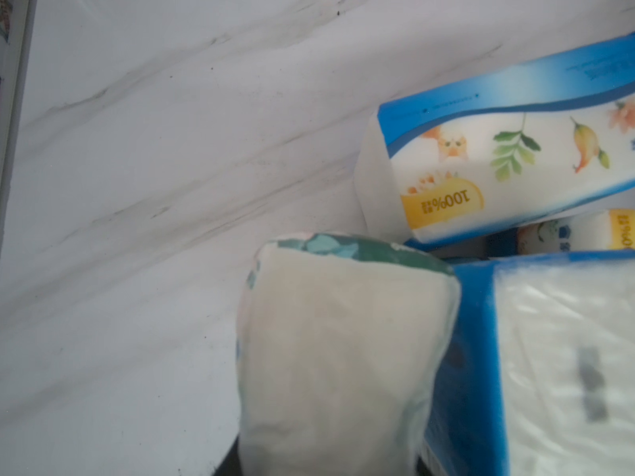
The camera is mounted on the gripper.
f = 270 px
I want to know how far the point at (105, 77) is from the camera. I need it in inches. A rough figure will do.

9 inches.

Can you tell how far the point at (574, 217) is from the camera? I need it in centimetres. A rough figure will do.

I'd estimate 12 centimetres.

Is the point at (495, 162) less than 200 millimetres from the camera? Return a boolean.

True

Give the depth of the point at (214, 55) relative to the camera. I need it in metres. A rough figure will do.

Roughly 0.22 metres from the viewpoint.

